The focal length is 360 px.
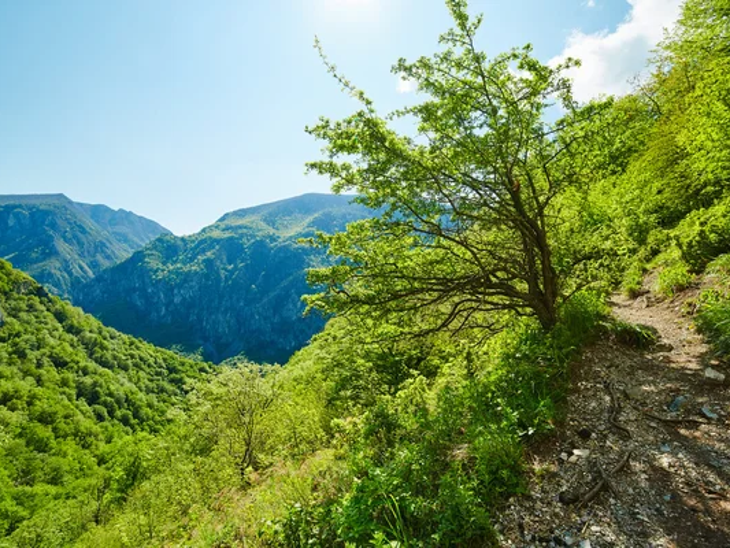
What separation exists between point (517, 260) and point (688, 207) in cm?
1206

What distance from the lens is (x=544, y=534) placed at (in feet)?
13.1

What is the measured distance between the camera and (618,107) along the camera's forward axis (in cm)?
2591

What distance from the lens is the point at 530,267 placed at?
8185 mm

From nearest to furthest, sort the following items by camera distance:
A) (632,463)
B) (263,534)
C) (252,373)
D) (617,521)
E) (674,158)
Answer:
(617,521)
(632,463)
(263,534)
(674,158)
(252,373)

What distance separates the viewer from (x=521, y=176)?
7.56 m

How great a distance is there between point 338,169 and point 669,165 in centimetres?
1594

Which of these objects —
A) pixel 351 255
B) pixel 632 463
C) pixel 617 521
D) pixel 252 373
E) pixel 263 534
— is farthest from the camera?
pixel 252 373

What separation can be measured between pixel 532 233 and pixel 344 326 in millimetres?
4656

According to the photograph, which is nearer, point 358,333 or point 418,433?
point 418,433

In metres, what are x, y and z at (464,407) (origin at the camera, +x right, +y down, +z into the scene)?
(1.86, 2.48, 6.73)

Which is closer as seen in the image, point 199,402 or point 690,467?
point 690,467

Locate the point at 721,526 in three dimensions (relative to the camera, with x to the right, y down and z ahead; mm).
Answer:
(3536, 2507, 3605)

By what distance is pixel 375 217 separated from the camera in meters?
7.67

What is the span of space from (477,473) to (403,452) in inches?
41.5

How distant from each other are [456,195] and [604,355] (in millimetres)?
4473

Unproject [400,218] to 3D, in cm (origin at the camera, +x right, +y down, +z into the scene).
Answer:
(73, -114, 741)

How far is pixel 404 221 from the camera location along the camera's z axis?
734 cm

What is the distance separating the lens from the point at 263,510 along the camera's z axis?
6.56 m

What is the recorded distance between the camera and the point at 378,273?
7.53m

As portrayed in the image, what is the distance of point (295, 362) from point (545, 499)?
5145 centimetres

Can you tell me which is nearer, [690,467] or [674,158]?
[690,467]

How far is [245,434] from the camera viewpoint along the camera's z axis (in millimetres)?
25070
